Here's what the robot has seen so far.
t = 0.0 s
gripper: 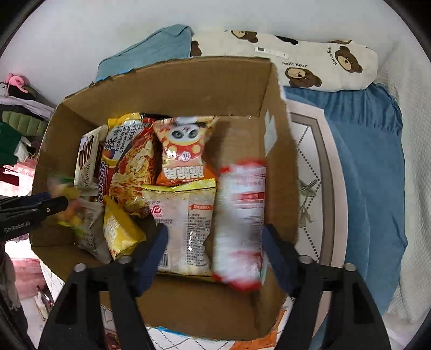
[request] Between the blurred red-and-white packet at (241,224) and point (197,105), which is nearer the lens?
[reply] The blurred red-and-white packet at (241,224).
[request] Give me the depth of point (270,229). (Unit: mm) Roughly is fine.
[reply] 103 mm.
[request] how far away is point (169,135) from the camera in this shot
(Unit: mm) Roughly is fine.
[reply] 188 mm.
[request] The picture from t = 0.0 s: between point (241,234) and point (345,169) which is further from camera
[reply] Point (345,169).
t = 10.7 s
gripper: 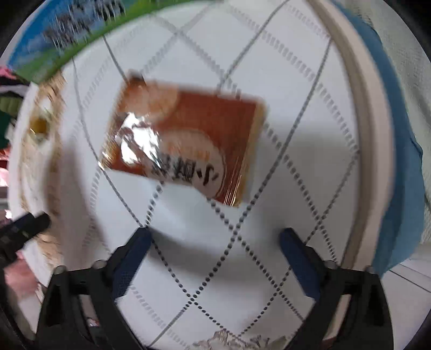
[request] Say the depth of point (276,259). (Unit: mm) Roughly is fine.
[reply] 93 mm.
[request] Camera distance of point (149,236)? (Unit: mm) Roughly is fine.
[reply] 97 mm.
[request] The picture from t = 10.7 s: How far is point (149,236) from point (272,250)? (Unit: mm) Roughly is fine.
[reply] 78 mm.
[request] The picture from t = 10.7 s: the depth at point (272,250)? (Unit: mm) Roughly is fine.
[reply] 93 mm.
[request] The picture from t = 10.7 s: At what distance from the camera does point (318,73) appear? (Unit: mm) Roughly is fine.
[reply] 78 mm.
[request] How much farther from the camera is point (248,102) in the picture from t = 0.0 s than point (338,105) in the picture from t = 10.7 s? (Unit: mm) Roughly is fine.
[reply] 118 mm.
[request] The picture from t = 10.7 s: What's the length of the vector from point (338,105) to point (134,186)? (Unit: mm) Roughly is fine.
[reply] 145 mm.
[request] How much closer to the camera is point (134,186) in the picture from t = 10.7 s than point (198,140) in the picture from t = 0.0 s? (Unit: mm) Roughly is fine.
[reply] 86 mm.
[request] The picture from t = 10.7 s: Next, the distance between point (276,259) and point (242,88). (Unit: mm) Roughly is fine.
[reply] 107 mm.
